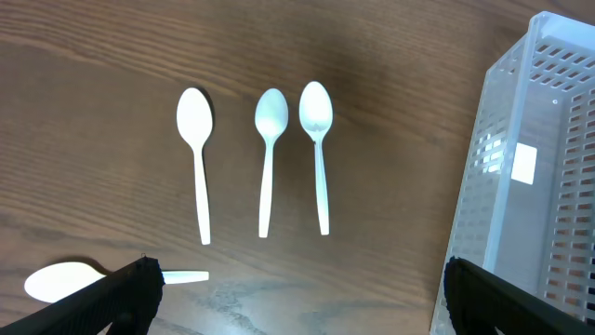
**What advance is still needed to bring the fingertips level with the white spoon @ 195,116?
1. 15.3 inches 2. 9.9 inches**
2.

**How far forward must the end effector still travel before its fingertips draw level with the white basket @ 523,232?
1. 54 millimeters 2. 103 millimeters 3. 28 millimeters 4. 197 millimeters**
4.

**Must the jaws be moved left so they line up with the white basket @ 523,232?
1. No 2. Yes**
1.

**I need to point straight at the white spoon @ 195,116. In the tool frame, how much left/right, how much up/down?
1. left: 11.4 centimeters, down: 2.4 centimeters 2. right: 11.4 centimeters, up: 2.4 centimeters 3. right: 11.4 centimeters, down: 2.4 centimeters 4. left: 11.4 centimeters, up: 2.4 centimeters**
1.

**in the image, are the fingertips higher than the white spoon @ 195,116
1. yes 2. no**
2.

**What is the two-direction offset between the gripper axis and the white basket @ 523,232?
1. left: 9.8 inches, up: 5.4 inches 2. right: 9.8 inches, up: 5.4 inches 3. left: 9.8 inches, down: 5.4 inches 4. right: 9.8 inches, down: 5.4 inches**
4.

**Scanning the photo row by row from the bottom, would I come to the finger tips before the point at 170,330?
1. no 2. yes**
1.

